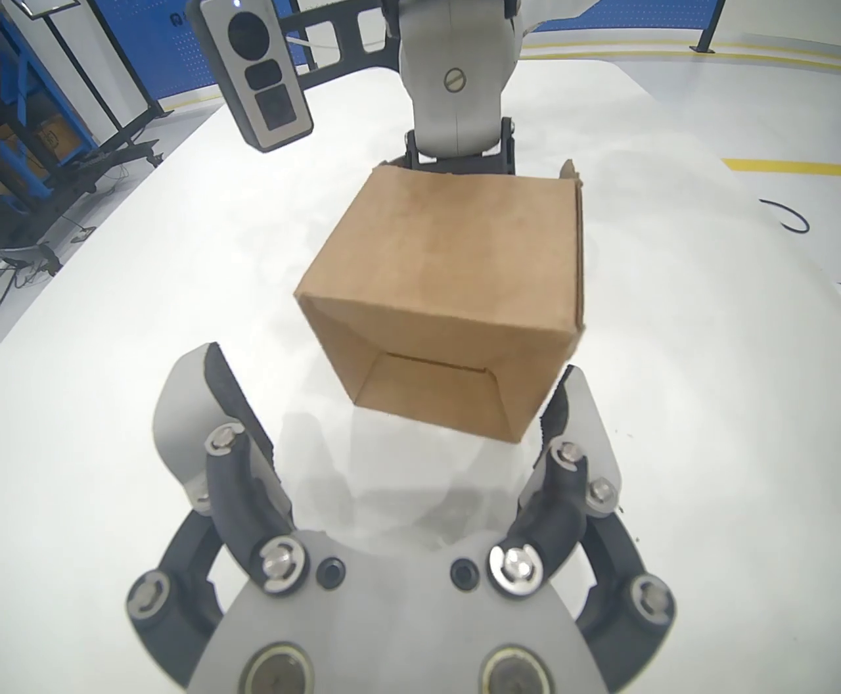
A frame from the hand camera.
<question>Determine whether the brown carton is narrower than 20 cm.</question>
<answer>yes</answer>
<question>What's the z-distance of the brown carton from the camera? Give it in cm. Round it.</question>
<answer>10 cm</answer>
